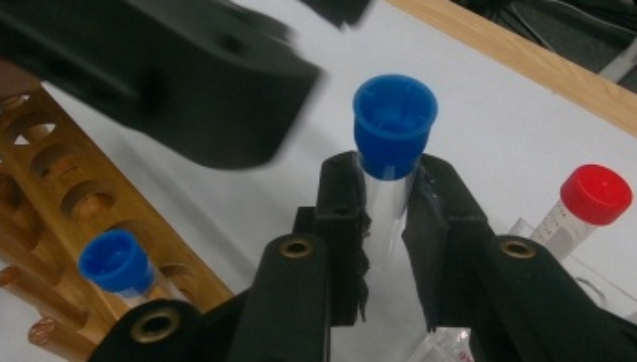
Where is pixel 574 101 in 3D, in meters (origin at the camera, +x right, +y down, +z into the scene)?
(0.259, -0.080, 0.381)

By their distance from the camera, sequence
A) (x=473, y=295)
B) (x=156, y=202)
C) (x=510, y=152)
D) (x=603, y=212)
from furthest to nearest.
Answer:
1. (x=510, y=152)
2. (x=156, y=202)
3. (x=603, y=212)
4. (x=473, y=295)

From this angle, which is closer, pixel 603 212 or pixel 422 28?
pixel 603 212

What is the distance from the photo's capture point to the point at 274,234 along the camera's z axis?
0.265 m

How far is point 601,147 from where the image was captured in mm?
317

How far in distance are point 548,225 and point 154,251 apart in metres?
0.159

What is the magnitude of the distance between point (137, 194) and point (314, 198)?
12.9cm

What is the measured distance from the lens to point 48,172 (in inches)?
7.54

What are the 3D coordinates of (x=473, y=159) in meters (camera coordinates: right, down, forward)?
(0.123, -0.017, 0.307)

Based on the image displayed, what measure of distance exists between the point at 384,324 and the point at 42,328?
0.531 ft

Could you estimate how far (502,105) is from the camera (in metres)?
0.345

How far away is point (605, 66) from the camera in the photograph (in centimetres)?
137.4

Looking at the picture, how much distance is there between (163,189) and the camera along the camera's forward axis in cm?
28.7

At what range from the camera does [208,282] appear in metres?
0.155

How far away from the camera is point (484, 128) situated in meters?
0.327

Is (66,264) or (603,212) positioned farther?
(66,264)

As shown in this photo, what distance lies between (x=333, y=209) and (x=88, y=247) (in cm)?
8.7

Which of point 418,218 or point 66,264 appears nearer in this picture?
point 418,218

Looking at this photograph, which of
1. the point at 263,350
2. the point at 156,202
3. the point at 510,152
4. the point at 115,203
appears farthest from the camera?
the point at 510,152

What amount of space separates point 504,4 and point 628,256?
161.9 centimetres

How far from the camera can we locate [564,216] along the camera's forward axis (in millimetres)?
145

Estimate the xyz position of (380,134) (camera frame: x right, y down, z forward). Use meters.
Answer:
(0.010, -0.007, 0.062)
